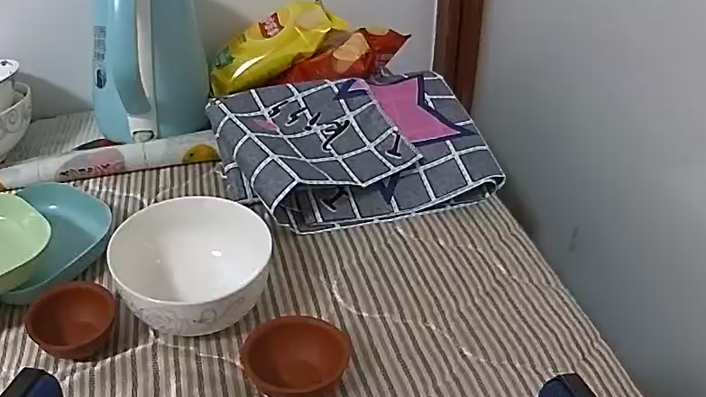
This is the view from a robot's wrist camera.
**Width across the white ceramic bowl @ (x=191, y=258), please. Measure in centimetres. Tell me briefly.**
That'd be about 11.9 cm.

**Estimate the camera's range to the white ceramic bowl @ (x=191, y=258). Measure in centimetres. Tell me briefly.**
Close to 44.5 cm.

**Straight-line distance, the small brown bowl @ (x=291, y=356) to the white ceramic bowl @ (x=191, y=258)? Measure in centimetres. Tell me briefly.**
12.3 cm or so.

